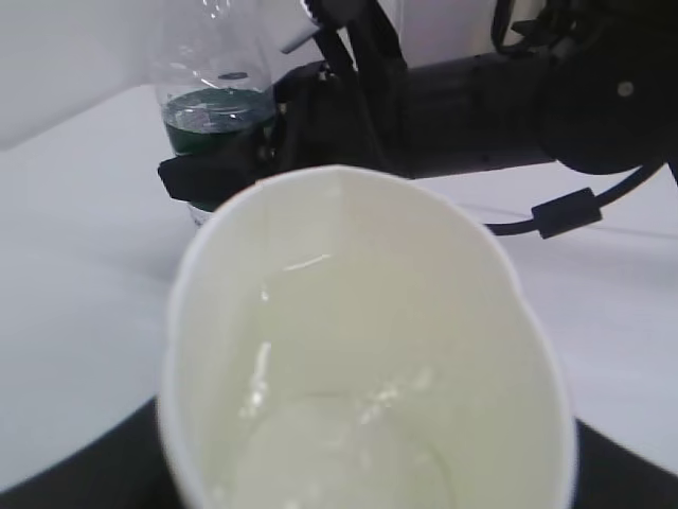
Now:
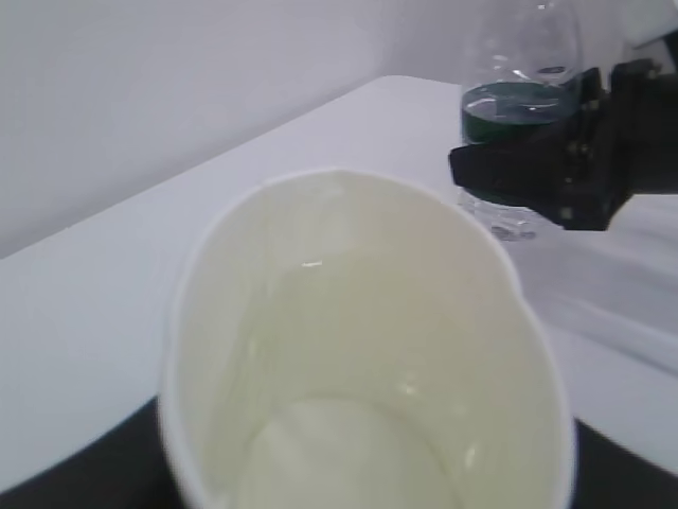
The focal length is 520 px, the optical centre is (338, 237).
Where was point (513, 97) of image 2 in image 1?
[210, 105]
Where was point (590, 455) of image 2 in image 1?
on the gripper
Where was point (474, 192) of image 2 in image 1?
[195, 204]
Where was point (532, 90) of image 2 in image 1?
[224, 97]
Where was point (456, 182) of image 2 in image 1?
[171, 196]
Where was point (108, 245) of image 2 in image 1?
out of view
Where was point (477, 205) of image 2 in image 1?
[207, 216]
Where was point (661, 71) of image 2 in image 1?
[331, 72]
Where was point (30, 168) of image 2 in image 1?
out of view
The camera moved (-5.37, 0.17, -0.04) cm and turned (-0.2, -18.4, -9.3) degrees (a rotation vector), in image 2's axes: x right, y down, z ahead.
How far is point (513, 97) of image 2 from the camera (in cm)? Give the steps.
In image 1: (210, 105)
Lens distortion: small
With the camera's turn undone = (210, 105) rotated by (0.2, 18.4, 9.3) degrees = (401, 101)
Parallax in x = 401 - 513 = -112 px
Pixels from centre = 401 - 338 = 63 px
Depth = (focal length * move right - pixels from centre * move ahead) / parallax = (520 * (-5.37) - 63 * (-0.04)) / (-112) = (-2792.4 - (-2.52)) / (-112) = -2789.88 / (-112) = 24.9 cm
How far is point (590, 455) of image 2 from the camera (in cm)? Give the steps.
In image 1: it moves with the camera, so can't triangulate
Depth ~ 7.2 cm
